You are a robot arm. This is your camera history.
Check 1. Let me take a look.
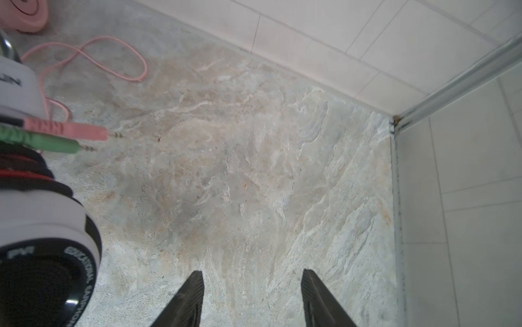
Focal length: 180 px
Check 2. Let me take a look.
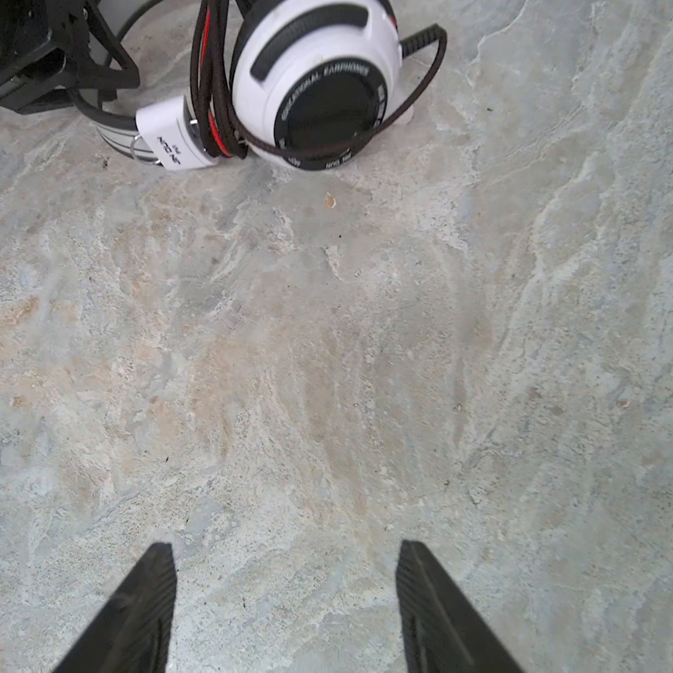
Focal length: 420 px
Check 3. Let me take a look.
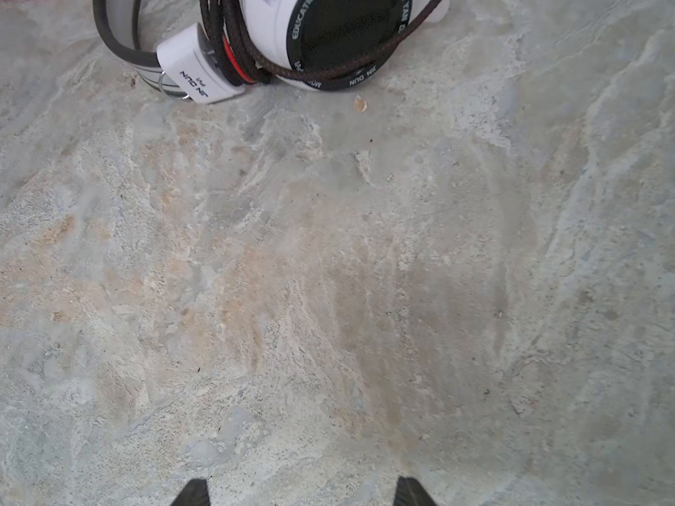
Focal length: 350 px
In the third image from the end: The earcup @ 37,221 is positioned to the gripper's left.
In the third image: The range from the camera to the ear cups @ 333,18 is 6.7 inches.
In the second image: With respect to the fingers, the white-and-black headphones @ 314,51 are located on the right.
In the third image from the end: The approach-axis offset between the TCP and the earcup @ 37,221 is 0.2 inches.
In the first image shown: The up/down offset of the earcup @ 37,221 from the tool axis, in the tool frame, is 1.3 inches up.
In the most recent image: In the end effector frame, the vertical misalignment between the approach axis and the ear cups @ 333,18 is 4.8 inches up.
